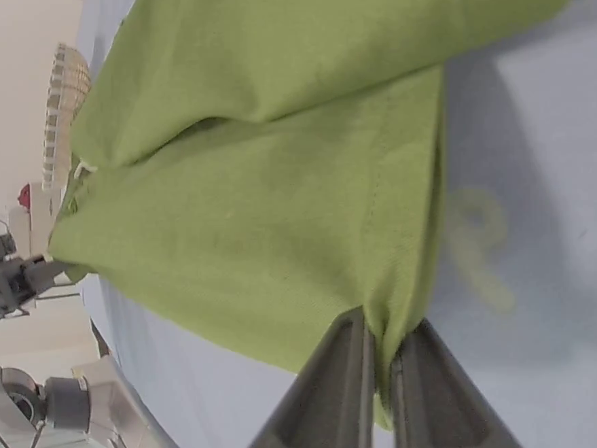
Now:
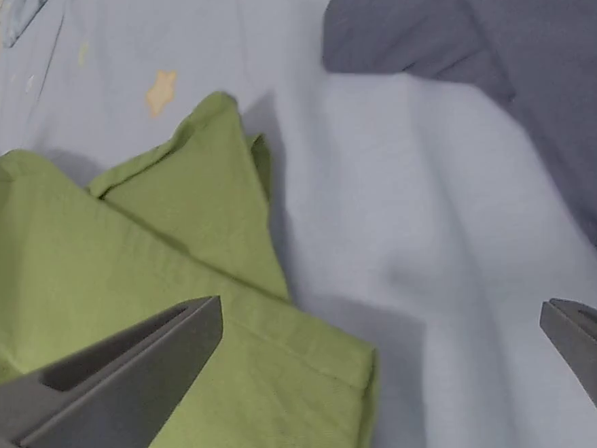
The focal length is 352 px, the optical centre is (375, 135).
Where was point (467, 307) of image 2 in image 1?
out of view
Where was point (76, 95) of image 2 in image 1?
out of view
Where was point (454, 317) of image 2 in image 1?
out of view
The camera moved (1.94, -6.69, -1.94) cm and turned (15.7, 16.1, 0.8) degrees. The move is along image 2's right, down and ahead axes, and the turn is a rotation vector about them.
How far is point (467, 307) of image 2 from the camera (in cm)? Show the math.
Same point in image 1: out of view, so can't triangulate
Depth by eye ≈ 10.8 cm
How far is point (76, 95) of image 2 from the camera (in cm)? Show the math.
Same point in image 1: out of view, so can't triangulate
Depth by eye ≈ 30.0 cm
